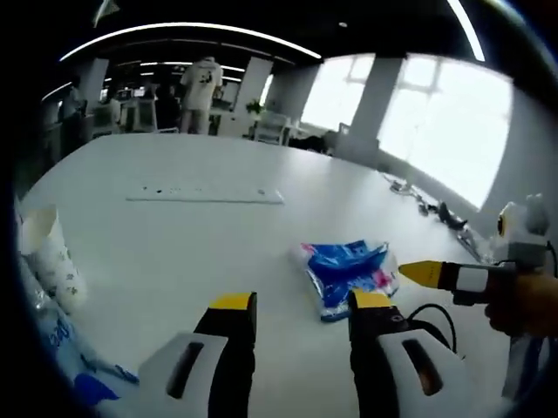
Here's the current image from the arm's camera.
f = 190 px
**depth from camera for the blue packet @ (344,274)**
20.3 centimeters

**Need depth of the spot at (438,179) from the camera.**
167.6 centimeters

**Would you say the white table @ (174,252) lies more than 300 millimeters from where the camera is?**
no

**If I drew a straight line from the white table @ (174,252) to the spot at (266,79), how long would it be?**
574.1 centimeters

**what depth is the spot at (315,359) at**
12.1 centimeters

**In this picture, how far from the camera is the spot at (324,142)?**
243.2 centimeters

